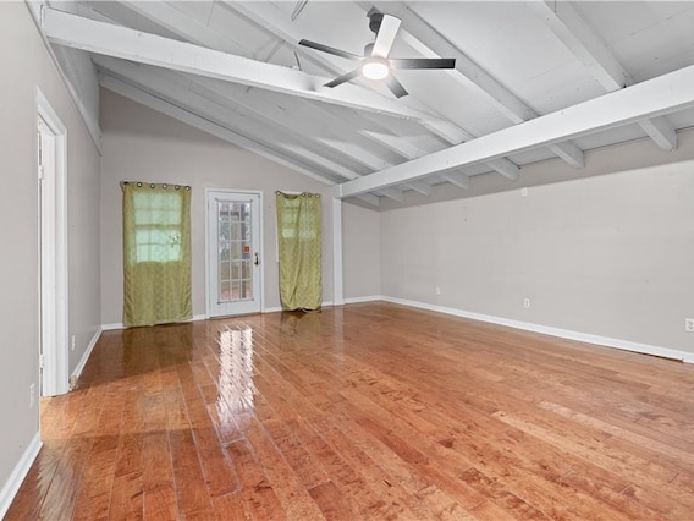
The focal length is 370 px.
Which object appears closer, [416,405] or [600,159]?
[416,405]

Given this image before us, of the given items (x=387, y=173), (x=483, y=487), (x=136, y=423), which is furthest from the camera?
(x=387, y=173)

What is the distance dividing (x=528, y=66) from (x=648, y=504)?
3298 millimetres

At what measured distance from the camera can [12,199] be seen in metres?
1.99

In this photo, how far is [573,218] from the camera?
179 inches

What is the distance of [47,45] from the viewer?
2675 mm

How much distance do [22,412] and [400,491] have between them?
2032mm

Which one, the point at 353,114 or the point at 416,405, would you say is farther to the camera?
the point at 353,114

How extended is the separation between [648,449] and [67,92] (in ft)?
16.5

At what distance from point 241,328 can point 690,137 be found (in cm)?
577

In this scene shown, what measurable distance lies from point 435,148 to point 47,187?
169 inches

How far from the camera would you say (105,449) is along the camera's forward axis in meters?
2.26

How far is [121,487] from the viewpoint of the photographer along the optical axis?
74.4 inches

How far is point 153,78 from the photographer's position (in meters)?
5.21

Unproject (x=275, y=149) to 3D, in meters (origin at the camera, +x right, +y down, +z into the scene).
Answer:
(-1.27, -1.98, 6.77)

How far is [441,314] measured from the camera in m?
6.36

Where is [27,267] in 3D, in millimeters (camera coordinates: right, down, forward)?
(-1818, 38, 2199)

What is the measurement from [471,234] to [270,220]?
3.51 metres

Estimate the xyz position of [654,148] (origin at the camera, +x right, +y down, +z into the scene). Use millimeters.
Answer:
(3210, -1167, 3806)

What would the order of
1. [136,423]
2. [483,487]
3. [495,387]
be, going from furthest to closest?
[495,387] > [136,423] > [483,487]

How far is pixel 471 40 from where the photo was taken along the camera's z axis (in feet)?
10.3

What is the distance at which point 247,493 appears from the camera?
181cm

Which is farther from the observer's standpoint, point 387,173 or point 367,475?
point 387,173
